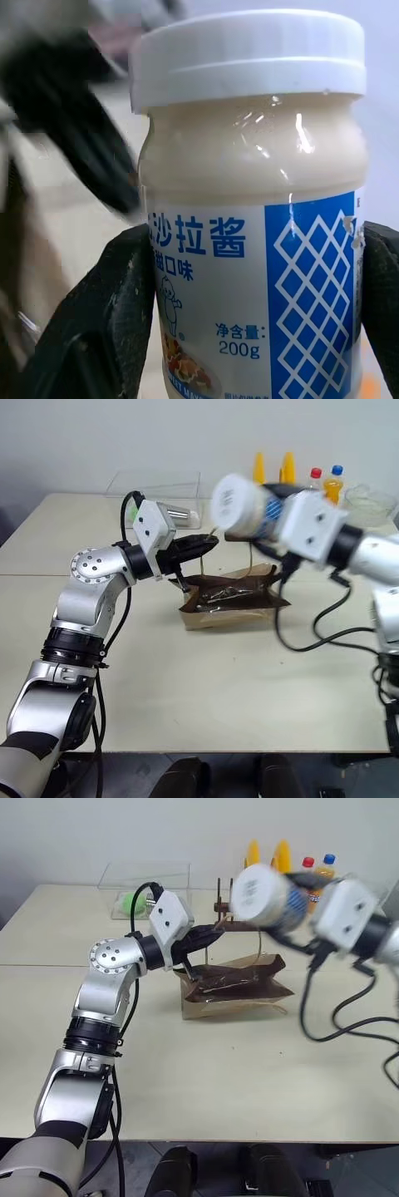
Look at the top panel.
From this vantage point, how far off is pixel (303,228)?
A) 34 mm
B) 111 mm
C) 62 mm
C)
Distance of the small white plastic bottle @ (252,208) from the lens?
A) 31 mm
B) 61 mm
B)
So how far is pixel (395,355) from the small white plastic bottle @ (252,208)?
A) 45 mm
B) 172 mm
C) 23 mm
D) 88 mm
A)
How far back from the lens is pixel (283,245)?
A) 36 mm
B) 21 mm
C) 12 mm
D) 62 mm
D)
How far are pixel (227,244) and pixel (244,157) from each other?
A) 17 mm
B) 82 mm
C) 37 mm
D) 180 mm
A)
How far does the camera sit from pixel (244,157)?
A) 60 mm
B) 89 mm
A)
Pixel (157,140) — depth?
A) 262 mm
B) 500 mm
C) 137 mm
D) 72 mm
D)
